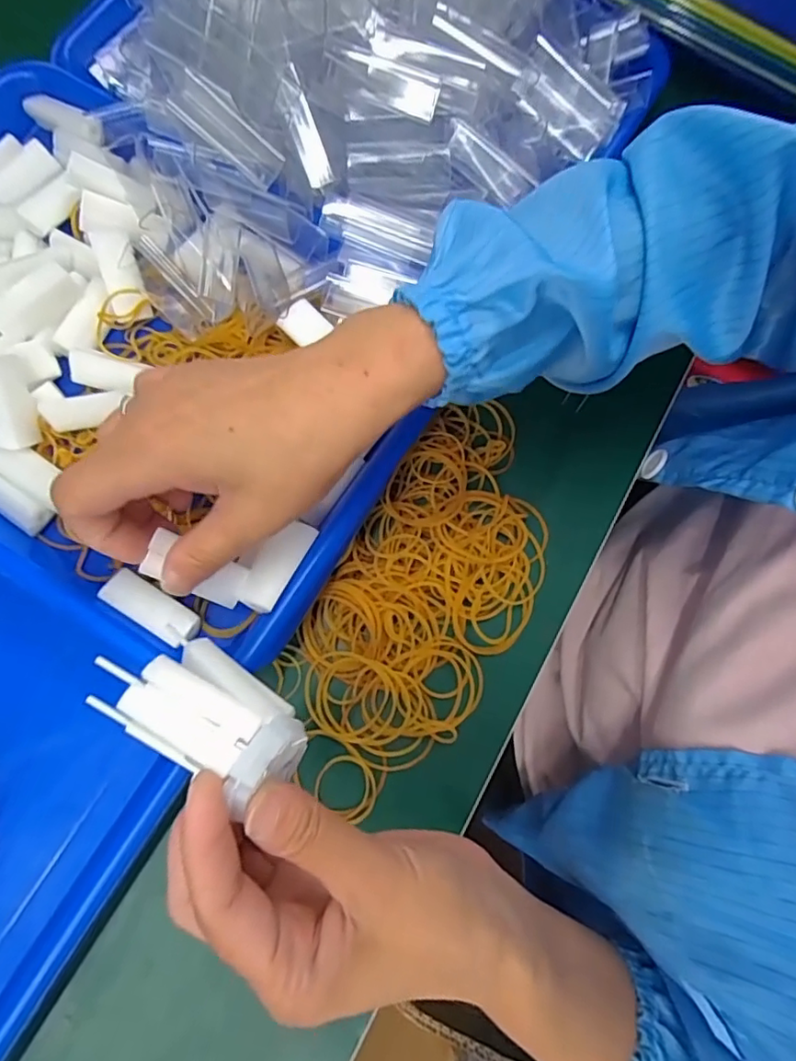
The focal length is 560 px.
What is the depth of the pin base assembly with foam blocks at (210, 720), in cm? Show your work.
Edges: (97, 657), (260, 786)
Actual size ≈ 7.3 cm
Apparent size = √((260 - 97)² + (786 - 657)²) = 208 px
Distance from the camera = focal length · actual size / apparent size = 560 · 7.3 / 208 = 19.7 cm
